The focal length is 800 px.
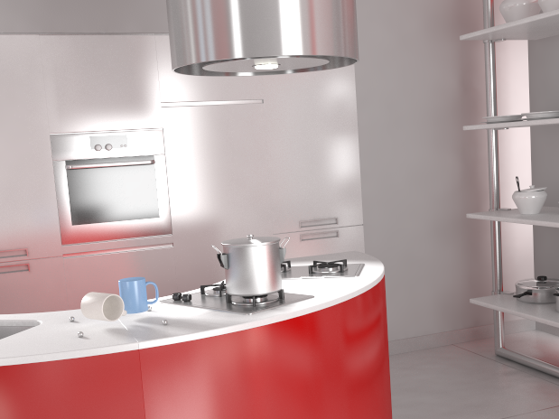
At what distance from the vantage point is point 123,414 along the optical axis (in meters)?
2.15

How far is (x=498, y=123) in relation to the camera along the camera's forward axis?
4277 mm

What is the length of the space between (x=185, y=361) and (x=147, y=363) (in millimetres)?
104

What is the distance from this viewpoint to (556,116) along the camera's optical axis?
4.03 m

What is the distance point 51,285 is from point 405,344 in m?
2.22

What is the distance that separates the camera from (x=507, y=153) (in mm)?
5343

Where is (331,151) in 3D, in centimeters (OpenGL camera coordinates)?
(32, 35, -491)

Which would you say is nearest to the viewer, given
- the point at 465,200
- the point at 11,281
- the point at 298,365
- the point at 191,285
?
the point at 298,365

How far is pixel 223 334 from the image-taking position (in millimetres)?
2254

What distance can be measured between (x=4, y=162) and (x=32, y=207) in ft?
0.88

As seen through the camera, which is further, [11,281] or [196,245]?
[196,245]

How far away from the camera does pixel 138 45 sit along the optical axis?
4502 mm

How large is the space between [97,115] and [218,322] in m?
2.42

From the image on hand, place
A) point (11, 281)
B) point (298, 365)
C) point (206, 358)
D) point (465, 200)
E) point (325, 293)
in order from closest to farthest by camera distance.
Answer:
point (206, 358)
point (298, 365)
point (325, 293)
point (11, 281)
point (465, 200)

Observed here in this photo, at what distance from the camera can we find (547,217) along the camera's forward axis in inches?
163

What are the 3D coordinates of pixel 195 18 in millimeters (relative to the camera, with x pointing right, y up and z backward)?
(-260, 596, -2571)

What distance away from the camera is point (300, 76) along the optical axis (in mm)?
4821

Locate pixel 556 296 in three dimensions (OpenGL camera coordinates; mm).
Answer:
(1476, -463, -4155)

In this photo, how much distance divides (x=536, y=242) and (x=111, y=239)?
8.48ft

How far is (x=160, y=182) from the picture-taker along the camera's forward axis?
4.57 meters

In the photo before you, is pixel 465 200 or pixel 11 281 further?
pixel 465 200

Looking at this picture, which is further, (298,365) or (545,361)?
(545,361)

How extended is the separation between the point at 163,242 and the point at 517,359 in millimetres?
2193
